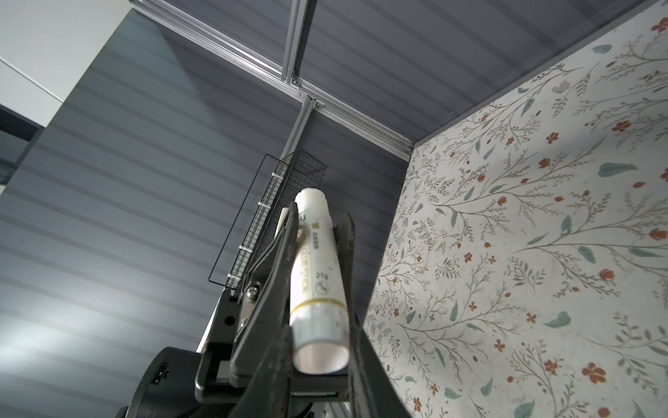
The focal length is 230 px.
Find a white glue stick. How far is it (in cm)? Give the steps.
Location: (313, 270)
Endpoints: (313, 188), (321, 373)
Apparent size = √((321 − 313)² + (373 − 188)²) = 185 px
Actual size ≈ 9.0 cm
Depth = focal length × actual size / apparent size = 230 × 9.0 / 185 = 11.2 cm
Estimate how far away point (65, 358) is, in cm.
53.0
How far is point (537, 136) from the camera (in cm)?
38.0
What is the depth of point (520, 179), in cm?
37.9
